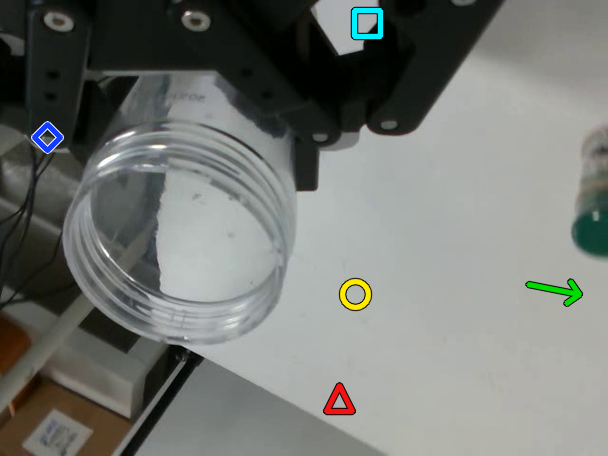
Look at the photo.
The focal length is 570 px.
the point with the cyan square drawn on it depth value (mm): 433
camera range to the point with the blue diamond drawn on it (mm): 146
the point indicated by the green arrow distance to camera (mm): 507
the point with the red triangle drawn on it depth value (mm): 731
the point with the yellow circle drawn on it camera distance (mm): 610
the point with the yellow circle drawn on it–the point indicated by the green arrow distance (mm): 212
